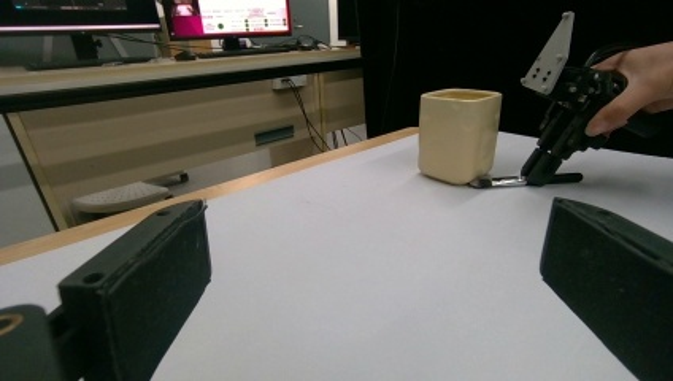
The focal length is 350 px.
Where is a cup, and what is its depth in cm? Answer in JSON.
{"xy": [459, 134], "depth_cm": 41.6}
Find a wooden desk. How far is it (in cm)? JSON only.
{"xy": [181, 119], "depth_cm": 135.9}
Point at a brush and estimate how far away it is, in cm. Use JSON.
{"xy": [496, 181], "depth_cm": 43.8}
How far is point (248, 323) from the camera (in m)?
0.25
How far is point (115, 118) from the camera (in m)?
1.21
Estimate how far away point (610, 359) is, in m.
0.20
